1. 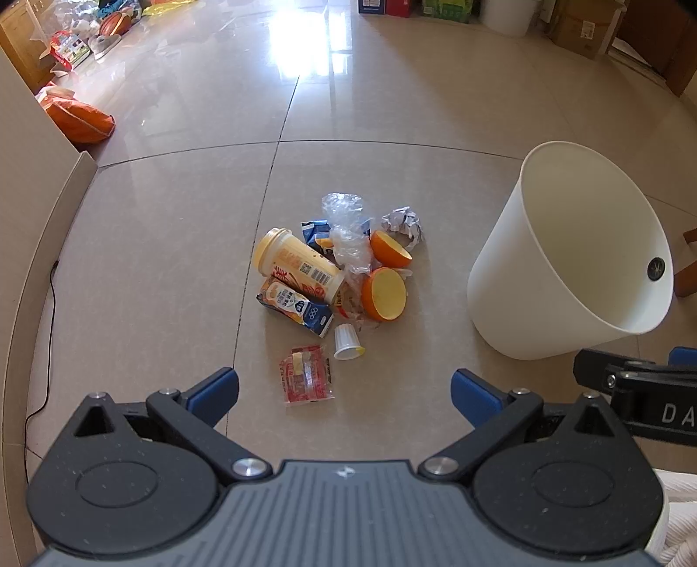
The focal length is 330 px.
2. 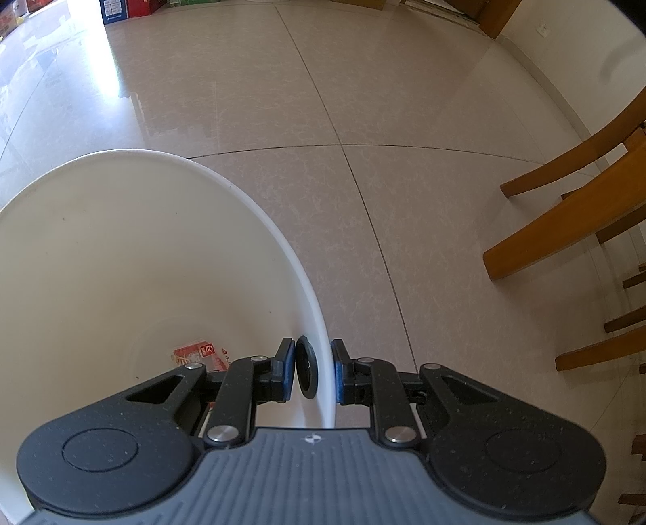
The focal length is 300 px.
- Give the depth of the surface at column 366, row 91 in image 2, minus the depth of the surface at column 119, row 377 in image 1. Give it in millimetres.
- 262 mm
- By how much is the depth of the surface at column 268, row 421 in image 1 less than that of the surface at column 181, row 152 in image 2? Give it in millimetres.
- 130 mm
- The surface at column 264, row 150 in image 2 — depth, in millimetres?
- ~463 mm
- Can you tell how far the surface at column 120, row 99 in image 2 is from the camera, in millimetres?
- ~453 mm
